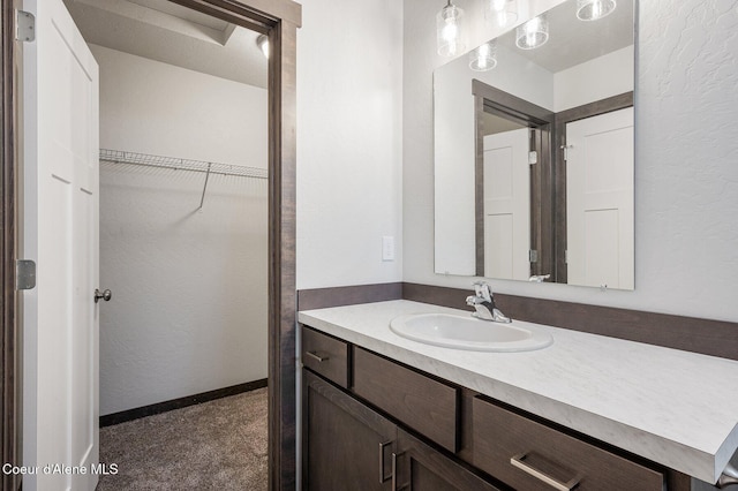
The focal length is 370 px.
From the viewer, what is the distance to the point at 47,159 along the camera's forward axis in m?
1.15

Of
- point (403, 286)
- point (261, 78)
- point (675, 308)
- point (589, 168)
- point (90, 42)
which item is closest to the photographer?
point (675, 308)

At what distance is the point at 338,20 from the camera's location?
164cm

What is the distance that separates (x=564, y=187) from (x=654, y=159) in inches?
10.2

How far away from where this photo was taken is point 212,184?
2.66m

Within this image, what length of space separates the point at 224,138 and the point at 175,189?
514mm

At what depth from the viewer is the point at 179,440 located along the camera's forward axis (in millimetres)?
2082

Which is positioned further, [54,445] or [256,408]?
[256,408]

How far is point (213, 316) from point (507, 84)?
2.36 meters

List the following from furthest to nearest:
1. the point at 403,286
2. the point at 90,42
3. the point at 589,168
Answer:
the point at 90,42
the point at 403,286
the point at 589,168

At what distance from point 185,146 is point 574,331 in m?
2.55

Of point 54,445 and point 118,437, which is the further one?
point 118,437

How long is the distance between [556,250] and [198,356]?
2.39m

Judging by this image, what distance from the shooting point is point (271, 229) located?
4.87ft

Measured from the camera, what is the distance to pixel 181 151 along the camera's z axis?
253 cm

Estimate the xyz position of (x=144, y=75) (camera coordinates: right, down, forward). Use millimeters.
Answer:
(-1450, -1099, 2383)

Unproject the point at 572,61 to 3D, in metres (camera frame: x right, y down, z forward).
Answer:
(0.68, -0.61, 1.23)

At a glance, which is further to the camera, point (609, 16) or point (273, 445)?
point (273, 445)

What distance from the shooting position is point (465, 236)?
1.58 m

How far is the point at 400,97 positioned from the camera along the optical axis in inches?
72.6

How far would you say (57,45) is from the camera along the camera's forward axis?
1.22 m

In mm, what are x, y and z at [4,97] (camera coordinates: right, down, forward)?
(-1003, -407, 1013)

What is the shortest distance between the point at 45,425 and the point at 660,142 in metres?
2.02
